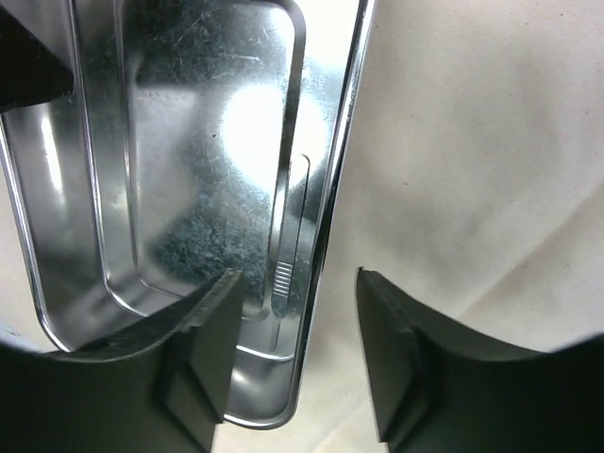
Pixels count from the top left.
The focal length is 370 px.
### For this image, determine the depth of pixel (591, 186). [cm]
14.4cm

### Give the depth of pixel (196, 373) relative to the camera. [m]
0.083m

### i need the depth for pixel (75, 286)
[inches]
8.8in

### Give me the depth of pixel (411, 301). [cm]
10.2cm

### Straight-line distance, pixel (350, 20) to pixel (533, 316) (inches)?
6.1in

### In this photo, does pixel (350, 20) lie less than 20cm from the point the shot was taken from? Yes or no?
Yes

